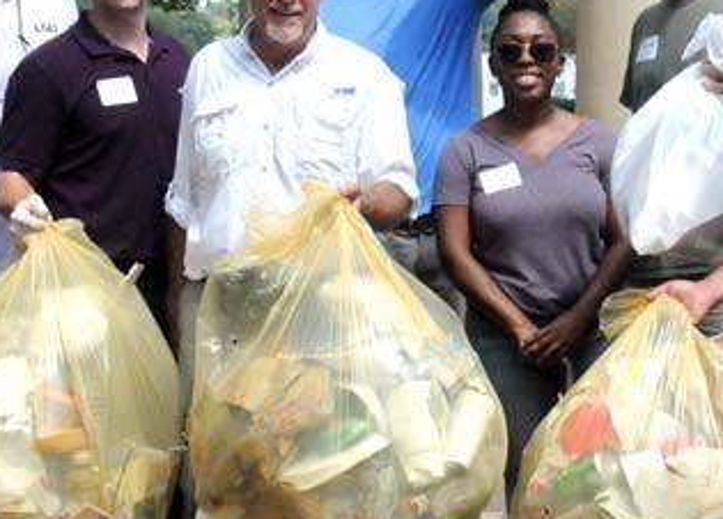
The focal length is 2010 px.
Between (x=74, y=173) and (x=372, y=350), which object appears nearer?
(x=372, y=350)

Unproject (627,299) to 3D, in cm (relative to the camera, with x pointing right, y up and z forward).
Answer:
(58, -9, 434)

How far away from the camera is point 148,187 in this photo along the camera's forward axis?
16.3 ft

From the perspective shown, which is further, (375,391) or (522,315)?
(522,315)

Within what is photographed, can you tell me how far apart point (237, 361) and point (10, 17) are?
144 centimetres

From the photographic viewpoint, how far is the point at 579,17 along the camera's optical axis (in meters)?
8.04

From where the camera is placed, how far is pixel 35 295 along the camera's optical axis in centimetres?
445

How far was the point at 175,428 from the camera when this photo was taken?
4.55 meters

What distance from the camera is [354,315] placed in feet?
13.5

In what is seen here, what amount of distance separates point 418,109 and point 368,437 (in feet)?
5.31

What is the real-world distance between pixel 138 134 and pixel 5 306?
0.65m

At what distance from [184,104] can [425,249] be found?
1016mm

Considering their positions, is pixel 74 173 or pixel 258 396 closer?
pixel 258 396

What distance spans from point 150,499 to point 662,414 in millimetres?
1134

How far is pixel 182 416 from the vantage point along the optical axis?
15.2 ft

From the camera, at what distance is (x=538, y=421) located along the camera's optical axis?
5049 mm

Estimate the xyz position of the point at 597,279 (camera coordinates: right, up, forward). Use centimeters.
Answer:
(57, -5, 486)

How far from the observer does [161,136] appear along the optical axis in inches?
194

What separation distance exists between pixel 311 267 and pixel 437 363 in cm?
33

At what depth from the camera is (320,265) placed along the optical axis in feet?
13.7

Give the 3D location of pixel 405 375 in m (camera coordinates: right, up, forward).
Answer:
(0.09, -0.24, 4.09)
